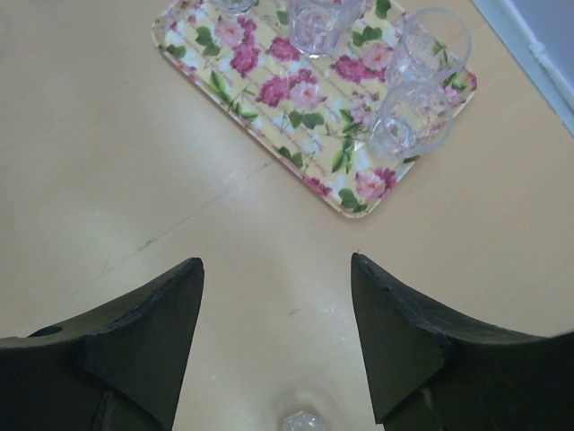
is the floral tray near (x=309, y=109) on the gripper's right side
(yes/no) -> Yes.
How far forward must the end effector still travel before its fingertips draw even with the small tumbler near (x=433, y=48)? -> Close to 30.4 cm.
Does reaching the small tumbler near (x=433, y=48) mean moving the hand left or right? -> The small tumbler near (x=433, y=48)? right.
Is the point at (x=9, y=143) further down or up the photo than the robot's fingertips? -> The point at (x=9, y=143) is further up in the photo.
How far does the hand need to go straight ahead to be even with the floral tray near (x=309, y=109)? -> I'd say 24.4 cm.
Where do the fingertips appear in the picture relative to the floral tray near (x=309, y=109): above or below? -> In the picture, the fingertips are below the floral tray near (x=309, y=109).
